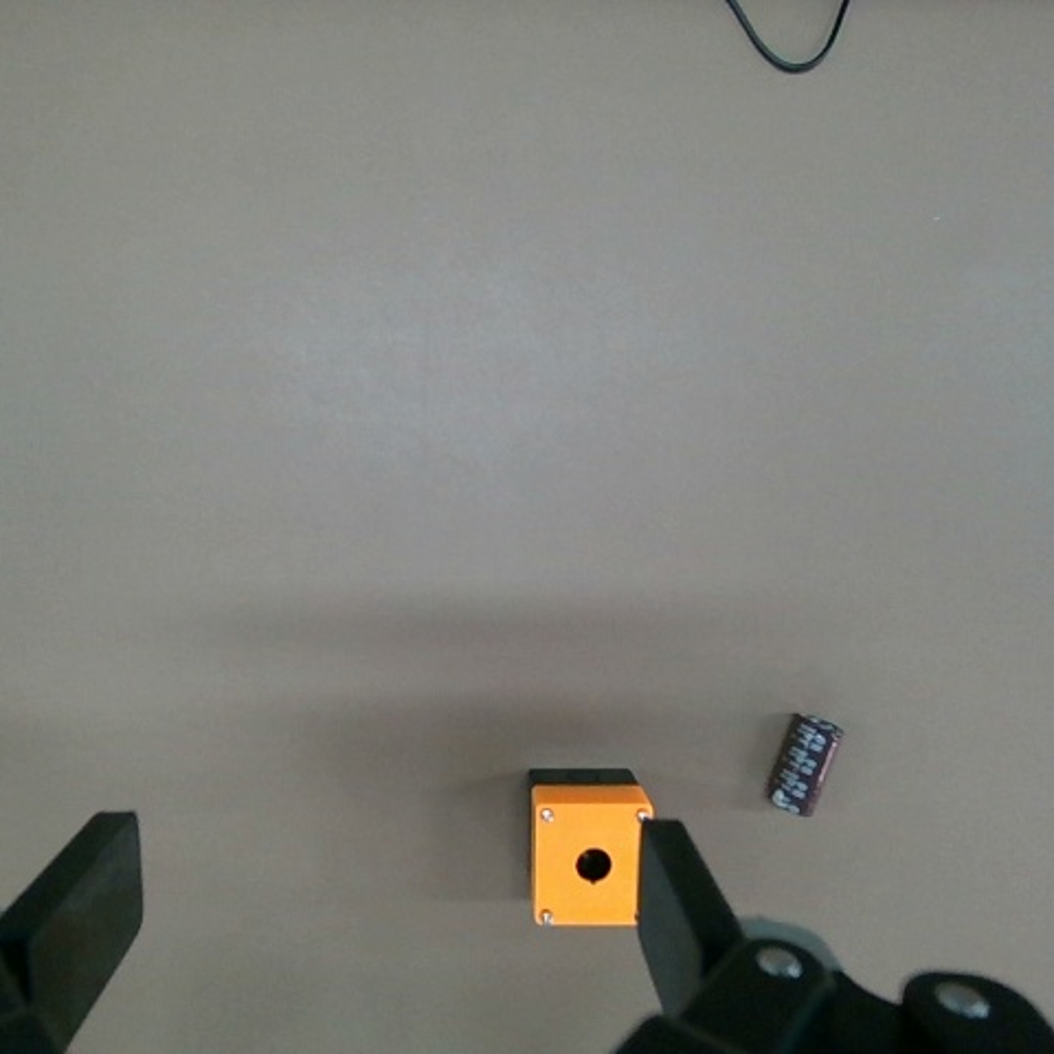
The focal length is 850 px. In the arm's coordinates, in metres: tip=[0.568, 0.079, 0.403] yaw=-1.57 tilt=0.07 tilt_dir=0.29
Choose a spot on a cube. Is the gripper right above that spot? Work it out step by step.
Cube: at (585, 857)
Where the gripper would land: (444, 591)
Gap right in the image ≈ 0.086 m
Gap up in the image ≈ -0.162 m
Image right, in the arm's axes = (cos(yaw), sin(yaw)) = (cos(-1.57), sin(-1.57)) = (0.001, -1.000)
Image up, in the arm's axes = (-sin(yaw), cos(yaw)) = (1.000, 0.001)
Move = gap right × image right + gap up × image up = 0.086 × (0.001, -1.000) + (-0.162) × (1.000, 0.001) = (-0.162, -0.086) m
Goal = tip + move = (0.568, 0.079) + (-0.162, -0.086) = (0.406, -0.007) m
Distance to move = √((-0.162)² + (-0.086)²) = 0.183 m
Lined up (within 0.02 m)? 0.183 ≥ 0.02, so no
